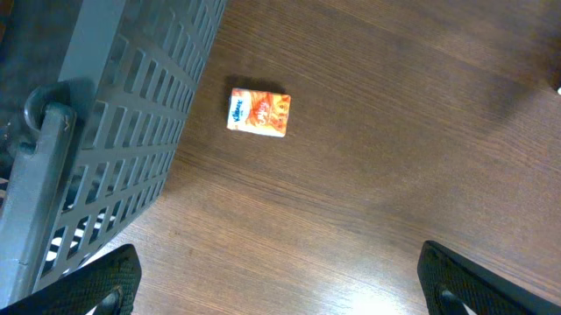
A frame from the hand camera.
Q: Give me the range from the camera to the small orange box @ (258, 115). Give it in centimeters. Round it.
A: 36
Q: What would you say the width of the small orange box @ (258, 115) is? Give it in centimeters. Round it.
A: 7
